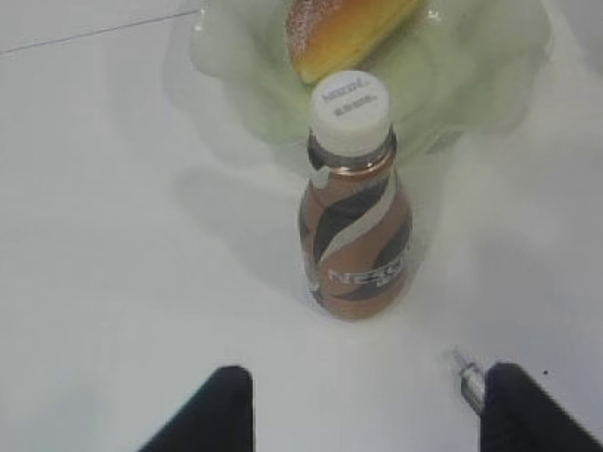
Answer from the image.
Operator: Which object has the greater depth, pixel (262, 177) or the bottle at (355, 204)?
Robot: pixel (262, 177)
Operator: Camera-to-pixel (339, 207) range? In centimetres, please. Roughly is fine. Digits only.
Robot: 32
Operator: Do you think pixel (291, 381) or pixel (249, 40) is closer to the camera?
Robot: pixel (291, 381)
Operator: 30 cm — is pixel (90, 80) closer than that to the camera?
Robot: No.
